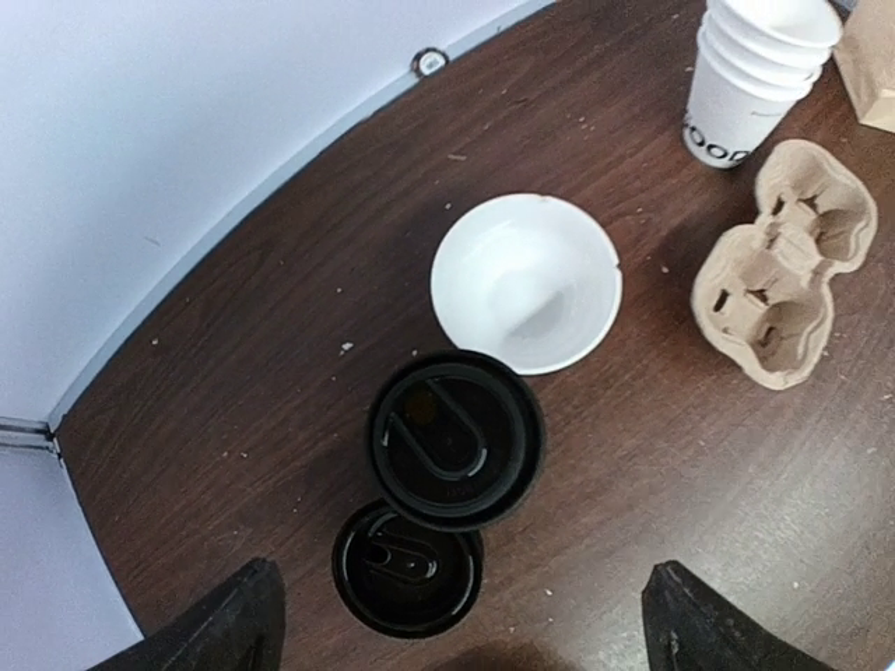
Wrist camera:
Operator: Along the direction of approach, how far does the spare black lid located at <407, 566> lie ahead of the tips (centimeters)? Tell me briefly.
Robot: 12.6 cm from the fingertips.
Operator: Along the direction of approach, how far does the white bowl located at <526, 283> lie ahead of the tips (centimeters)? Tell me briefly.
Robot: 25.8 cm from the fingertips.
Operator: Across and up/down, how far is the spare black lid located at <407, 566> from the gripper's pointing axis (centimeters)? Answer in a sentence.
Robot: You'd move 3.5 cm left and 14.6 cm down.
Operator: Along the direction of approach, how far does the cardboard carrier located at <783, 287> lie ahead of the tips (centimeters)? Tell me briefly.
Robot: 22.4 cm from the fingertips.
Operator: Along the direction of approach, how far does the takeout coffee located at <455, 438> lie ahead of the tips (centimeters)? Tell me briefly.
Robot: 11.4 cm from the fingertips.
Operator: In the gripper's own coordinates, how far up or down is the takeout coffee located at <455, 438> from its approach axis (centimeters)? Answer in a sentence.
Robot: Move 3.8 cm down.
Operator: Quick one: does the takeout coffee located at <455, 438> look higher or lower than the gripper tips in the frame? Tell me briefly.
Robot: In the frame, the takeout coffee located at <455, 438> appears higher than the gripper tips.
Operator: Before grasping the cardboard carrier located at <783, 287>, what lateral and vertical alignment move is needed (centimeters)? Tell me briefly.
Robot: Approximately 23.7 cm right and 0.9 cm up.
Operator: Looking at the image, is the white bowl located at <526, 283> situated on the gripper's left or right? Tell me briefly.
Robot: Right, no doubt.
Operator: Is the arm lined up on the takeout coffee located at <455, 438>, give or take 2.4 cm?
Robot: no
